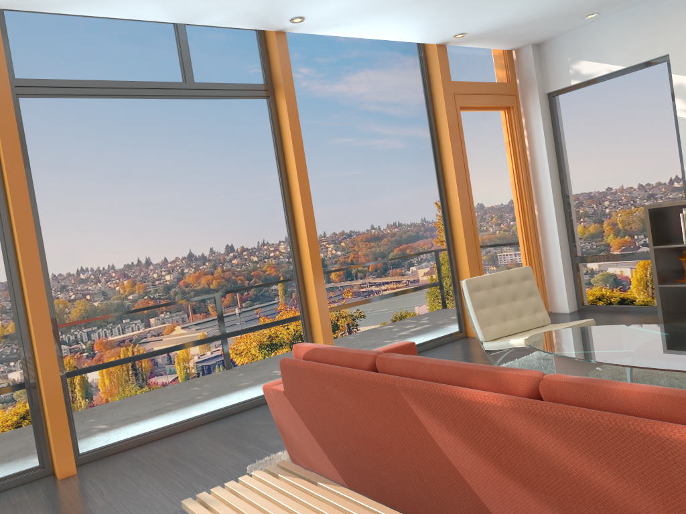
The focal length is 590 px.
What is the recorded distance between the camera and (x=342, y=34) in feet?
18.0

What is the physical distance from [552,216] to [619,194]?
76cm

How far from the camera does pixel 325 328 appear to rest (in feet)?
17.2

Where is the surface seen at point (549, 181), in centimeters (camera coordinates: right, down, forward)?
(240, -81, 690)

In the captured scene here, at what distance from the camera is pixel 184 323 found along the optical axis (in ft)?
15.5

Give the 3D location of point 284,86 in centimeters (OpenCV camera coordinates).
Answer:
(-51, -144, 515)

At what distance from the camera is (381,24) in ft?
17.6

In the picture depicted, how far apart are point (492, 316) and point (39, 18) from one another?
3.99 meters

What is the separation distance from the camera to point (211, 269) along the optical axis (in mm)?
4868

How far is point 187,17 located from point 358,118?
193 cm

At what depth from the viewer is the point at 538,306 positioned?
15.9ft

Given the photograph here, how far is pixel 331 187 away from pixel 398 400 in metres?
3.68

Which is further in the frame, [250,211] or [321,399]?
[250,211]

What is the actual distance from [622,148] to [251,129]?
3.97m

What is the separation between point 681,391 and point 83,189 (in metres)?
4.05

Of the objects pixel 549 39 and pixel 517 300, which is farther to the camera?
pixel 549 39

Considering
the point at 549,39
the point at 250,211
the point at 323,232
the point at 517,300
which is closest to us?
the point at 517,300

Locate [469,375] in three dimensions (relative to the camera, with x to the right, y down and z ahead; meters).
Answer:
(0.41, 0.40, 1.94)

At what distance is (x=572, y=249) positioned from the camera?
22.9 ft

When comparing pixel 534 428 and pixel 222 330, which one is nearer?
pixel 534 428

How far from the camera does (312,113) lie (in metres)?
5.54

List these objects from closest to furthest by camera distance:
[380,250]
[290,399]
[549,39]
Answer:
[290,399] → [380,250] → [549,39]

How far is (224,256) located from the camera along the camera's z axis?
195 inches
